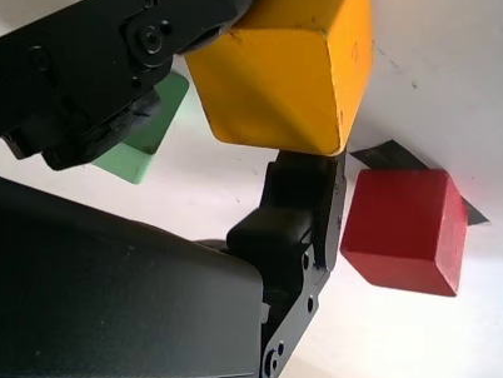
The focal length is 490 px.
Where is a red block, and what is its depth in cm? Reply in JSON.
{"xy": [404, 235], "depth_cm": 23.1}
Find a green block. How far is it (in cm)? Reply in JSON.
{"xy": [129, 158], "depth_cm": 23.9}
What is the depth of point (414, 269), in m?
0.231
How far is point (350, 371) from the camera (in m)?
0.785
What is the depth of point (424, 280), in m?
0.239
